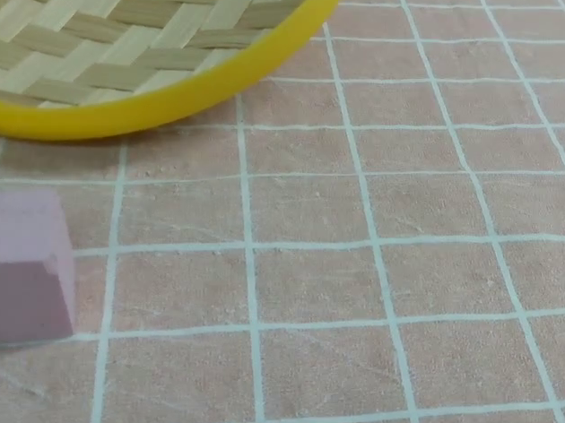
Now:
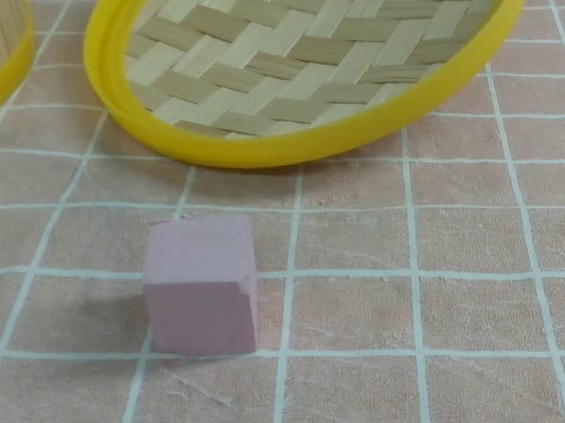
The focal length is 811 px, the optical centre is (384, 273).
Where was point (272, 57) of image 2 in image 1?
[91, 19]
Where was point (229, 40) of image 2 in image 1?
[43, 0]
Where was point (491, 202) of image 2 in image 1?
[329, 169]
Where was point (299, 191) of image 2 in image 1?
[122, 162]
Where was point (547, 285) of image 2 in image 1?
[385, 252]
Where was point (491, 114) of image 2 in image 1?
[329, 79]
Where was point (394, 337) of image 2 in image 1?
[226, 312]
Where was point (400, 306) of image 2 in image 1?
[233, 279]
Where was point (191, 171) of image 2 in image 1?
[0, 143]
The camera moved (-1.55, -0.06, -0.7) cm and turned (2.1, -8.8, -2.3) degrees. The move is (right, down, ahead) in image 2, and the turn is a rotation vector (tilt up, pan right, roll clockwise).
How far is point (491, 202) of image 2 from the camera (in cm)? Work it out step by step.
Match in image 1: (329, 169)
Lens distortion: small
Without the rotation = (329, 169) rotated by (-2.1, 8.8, 2.3) degrees = (457, 199)
Disparity in x = 457 - 491 = -34 px
Pixels from centre = 457 - 384 = 73 px
Depth = (focal length * move right - pixels from centre * move ahead) / disparity = (811 * (-1.55) - 73 * (-0.7)) / (-34) = (-1257.05 - (-51.1)) / (-34) = -1205.95 / (-34) = 35.5 cm
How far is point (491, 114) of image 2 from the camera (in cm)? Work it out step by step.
Match in image 1: (329, 79)
Lens distortion: small
Without the rotation = (329, 79) rotated by (-2.1, 8.8, 2.3) degrees = (461, 110)
Disparity in x = 461 - 491 = -30 px
Pixels from centre = 461 - 384 = 77 px
Depth = (focal length * move right - pixels from centre * move ahead) / disparity = (811 * (-1.55) - 77 * (-0.7)) / (-30) = (-1257.05 - (-53.9)) / (-30) = -1203.15 / (-30) = 40.1 cm
